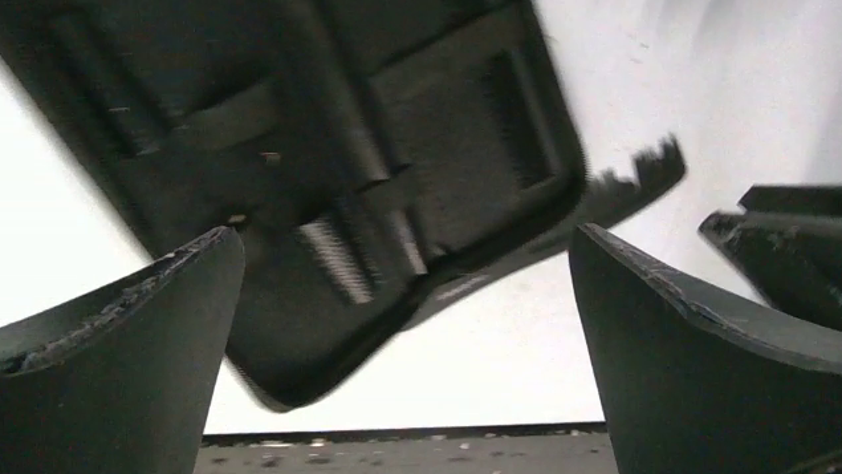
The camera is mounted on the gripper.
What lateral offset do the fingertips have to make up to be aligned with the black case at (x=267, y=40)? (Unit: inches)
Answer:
left by 2.3
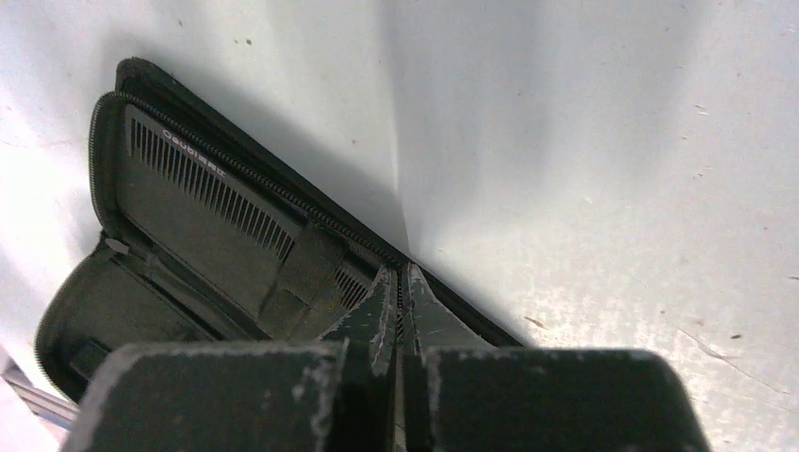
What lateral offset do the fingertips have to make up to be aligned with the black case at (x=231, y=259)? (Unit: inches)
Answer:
left by 3.1
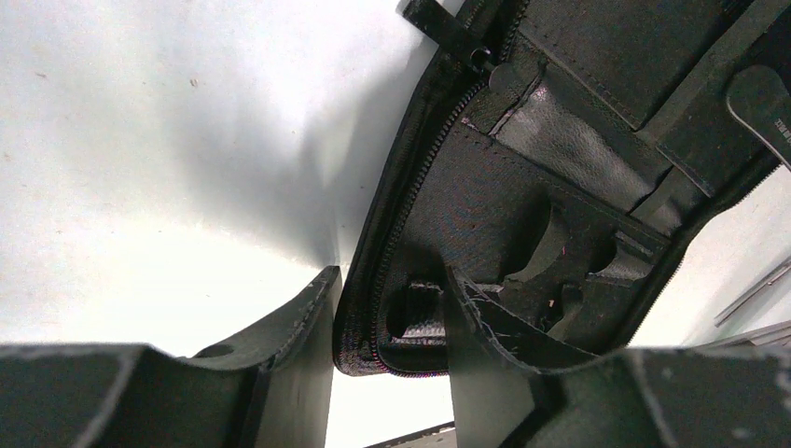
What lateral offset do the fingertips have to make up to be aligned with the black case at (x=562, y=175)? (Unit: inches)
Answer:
right by 2.7
